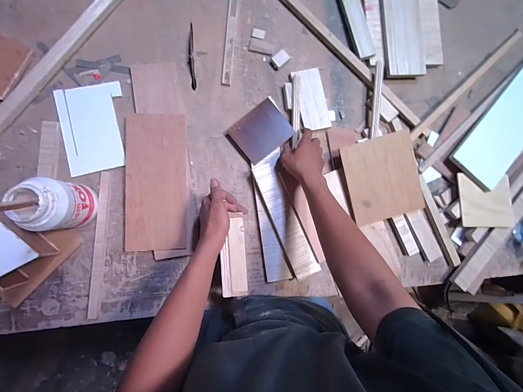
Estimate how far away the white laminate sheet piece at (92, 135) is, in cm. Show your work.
Edges: (86, 85), (103, 170)
Physical size ≈ 19.7 cm
Apparent size = √((103 - 86)² + (170 - 85)²) = 87 px
Focal length ≈ 260 px
Distance = focal length × physical size / apparent size = 260 × 19.7 / 87 = 58.9 cm
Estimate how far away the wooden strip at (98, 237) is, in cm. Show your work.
Edges: (107, 170), (93, 319)
Physical size ≈ 32.9 cm
Apparent size = √((107 - 93)² + (319 - 170)²) = 150 px
Distance = focal length × physical size / apparent size = 260 × 32.9 / 150 = 57.0 cm
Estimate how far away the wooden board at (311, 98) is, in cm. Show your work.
Edges: (303, 70), (318, 130)
Physical size ≈ 15.7 cm
Apparent size = √((318 - 303)² + (130 - 70)²) = 62 px
Distance = focal length × physical size / apparent size = 260 × 15.7 / 62 = 65.8 cm
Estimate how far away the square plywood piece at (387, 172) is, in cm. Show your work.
Edges: (371, 139), (391, 217)
Physical size ≈ 19.9 cm
Apparent size = √((391 - 371)² + (217 - 139)²) = 81 px
Distance = focal length × physical size / apparent size = 260 × 19.9 / 81 = 63.9 cm
